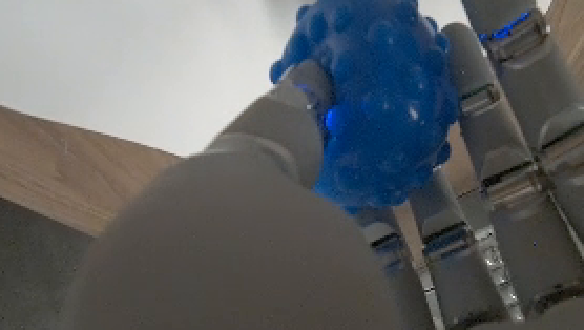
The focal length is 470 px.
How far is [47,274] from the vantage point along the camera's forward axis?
1.13 metres

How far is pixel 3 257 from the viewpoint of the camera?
116.4 cm

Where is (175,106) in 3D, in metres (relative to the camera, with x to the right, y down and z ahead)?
(-0.051, -0.024, 0.226)

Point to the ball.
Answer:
(377,101)

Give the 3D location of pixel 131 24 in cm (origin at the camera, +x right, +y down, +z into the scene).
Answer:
(-5.6, -4.6, 18.2)

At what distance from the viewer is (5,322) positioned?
43.68 inches

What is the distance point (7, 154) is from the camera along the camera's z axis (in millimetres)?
254

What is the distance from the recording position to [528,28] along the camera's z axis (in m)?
0.11

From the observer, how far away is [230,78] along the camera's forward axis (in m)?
0.23

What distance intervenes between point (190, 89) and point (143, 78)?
21mm

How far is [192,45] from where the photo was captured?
0.658 ft

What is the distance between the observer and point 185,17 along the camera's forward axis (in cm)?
18.8
